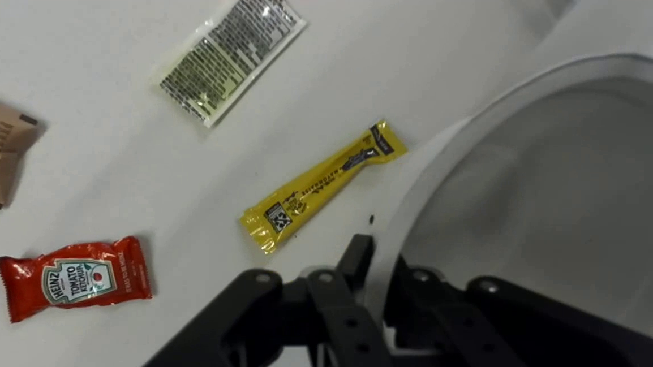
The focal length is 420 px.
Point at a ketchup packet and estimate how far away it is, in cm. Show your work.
Location: (77, 278)
Endpoints: (69, 245), (80, 307)
Size in the image = √((80 - 69)² + (307 - 245)²) = 63 px
Physical size ≈ 3.5 cm
Distance from the camera = focal length × physical size / size in the image = 420 × 3.5 / 63 = 23.3 cm
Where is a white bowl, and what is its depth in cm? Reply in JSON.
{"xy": [562, 187], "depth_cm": 18.5}
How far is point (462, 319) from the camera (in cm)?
9.9
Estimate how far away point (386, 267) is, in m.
0.14
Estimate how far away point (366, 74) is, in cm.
24.4
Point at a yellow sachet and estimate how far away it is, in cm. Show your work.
Location: (325, 184)
Endpoints: (251, 237), (393, 131)
Size in the image = √((393 - 251)² + (237 - 131)²) = 177 px
Physical size ≈ 11.0 cm
Distance from the camera = focal length × physical size / size in the image = 420 × 11.0 / 177 = 26.1 cm
